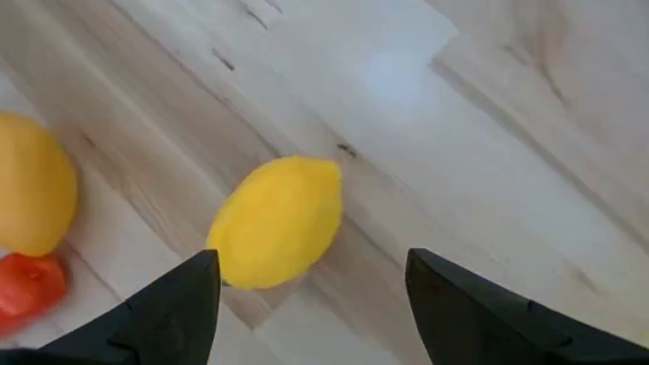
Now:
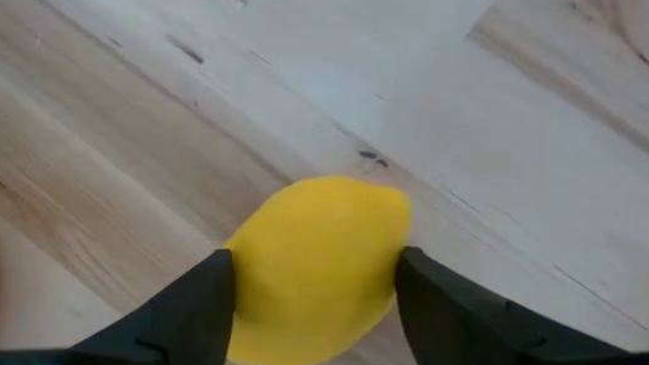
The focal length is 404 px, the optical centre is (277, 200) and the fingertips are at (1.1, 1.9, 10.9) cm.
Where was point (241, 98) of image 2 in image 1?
[257, 97]
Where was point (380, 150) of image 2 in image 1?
[352, 145]
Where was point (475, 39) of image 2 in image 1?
[433, 68]
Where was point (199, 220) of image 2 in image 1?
[219, 180]
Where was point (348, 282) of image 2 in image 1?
[299, 235]
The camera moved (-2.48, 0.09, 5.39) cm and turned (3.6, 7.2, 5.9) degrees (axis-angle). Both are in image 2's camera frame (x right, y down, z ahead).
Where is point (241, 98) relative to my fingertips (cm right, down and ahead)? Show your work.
Match in image 1: (257, 97)
Lens distortion: small
With the camera's turn undone = (257, 97) rotated by (-3.6, -7.2, -5.9) degrees = (197, 127)
Parallax in x = 197 - 241 = -44 px
Pixels from centre = 197 - 277 = -80 px
Depth = (focal length × move right - pixels from centre × move ahead) / parallax = (404 × (-2.48) - (-80) × 5.39) / (-44) = (-1001.92 - (-431.2)) / (-44) = -570.72 / (-44) = 13.0 cm
Right of the camera = (x - centre x) × depth / focal length = (241 - 277) × 13.0 / 404 = -1.2 cm
Down from the camera = (y - centre y) × depth / focal length = (98 - 200) × 13.0 / 404 = -3.3 cm
Offset = (right, down, depth) - fingertips = (-1.2, -3.3, 13.0) - (1.1, 1.9, 10.9) = (-2.3, -5.2, 2.1) cm
Between the fingers? no
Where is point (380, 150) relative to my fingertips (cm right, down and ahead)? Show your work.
Match in image 1: (352, 145)
Lens distortion: small
With the camera's turn undone = (352, 145) rotated by (-3.6, -7.2, -5.9) degrees = (296, 167)
Parallax in x = 296 - 380 = -84 px
Pixels from centre = 296 - 277 = 19 px
Depth = (focal length × move right - pixels from centre × move ahead) / parallax = (404 × (-2.48) - 19 × 5.39) / (-84) = (-1001.92 - 102.41) / (-84) = -1104.33 / (-84) = 13.1 cm
Right of the camera = (x - centre x) × depth / focal length = (380 - 277) × 13.1 / 404 = 3.3 cm
Down from the camera = (y - centre y) × depth / focal length = (150 - 200) × 13.1 / 404 = -1.6 cm
Offset = (right, down, depth) - fingertips = (3.3, -1.6, 13.1) - (1.1, 1.9, 10.9) = (2.2, -3.5, 2.2) cm
Between the fingers? no
